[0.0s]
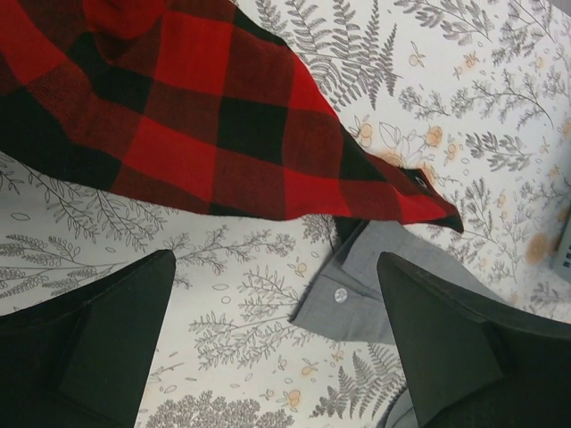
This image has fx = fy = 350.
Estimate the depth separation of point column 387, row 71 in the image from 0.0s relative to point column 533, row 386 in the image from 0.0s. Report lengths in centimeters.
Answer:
Approx. 20 cm
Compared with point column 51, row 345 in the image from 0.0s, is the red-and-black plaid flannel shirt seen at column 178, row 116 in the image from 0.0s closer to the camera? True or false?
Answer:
False
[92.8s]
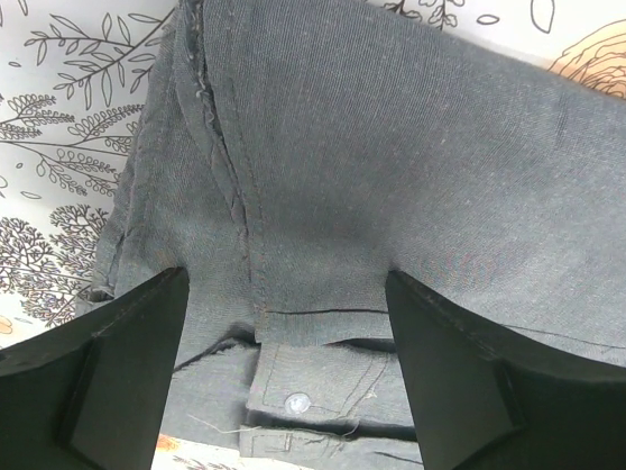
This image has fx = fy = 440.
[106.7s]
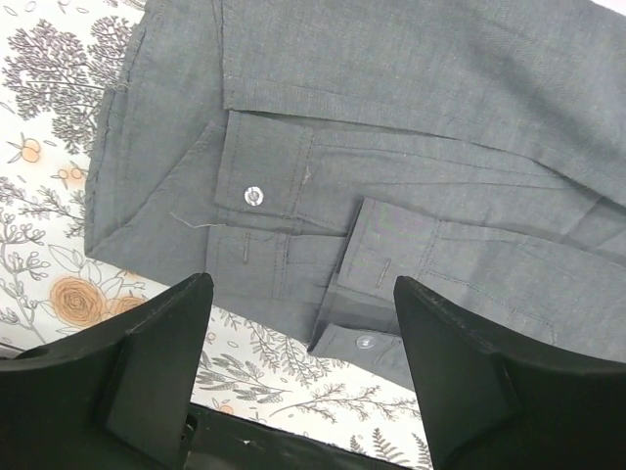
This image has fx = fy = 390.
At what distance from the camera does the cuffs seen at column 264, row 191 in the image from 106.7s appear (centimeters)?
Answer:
Approx. 23 cm
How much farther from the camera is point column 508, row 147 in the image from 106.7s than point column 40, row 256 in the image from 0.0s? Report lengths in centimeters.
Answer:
3 cm
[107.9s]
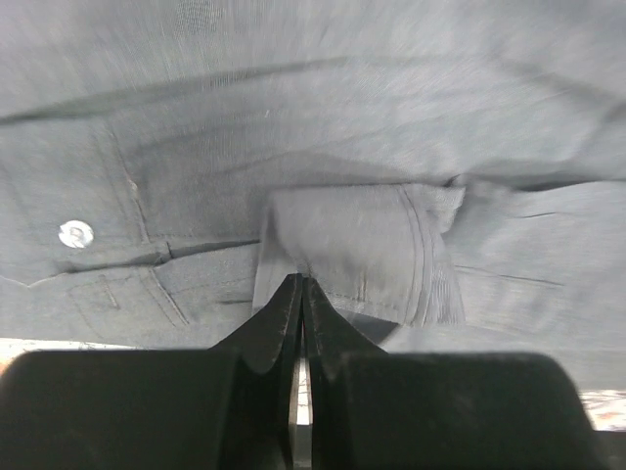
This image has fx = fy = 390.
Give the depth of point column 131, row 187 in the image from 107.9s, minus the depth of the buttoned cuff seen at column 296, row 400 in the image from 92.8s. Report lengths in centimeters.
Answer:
-5 cm
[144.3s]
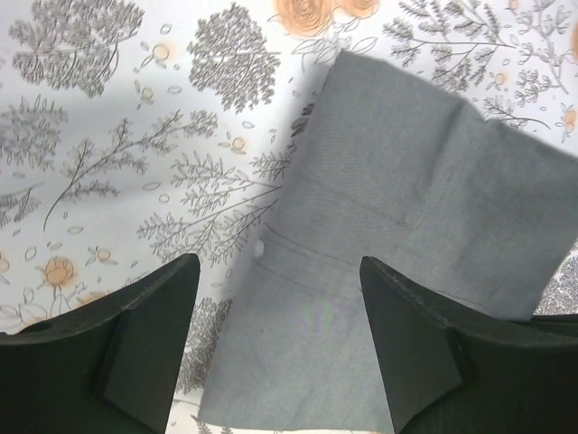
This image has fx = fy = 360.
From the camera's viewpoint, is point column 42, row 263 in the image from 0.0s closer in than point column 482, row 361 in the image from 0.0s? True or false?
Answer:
False
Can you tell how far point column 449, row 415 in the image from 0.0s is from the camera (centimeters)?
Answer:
Approx. 9 cm
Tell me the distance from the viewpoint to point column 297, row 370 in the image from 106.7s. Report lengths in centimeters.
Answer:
Approx. 28 cm
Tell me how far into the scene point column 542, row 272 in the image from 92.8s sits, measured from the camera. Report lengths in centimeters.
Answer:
Approx. 15 cm
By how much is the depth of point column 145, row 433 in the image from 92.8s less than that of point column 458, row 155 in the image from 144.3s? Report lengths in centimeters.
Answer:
16 cm
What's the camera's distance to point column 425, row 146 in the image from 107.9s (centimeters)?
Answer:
Approx. 14 cm
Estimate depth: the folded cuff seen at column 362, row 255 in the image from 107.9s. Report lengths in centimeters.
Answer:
Approx. 15 cm
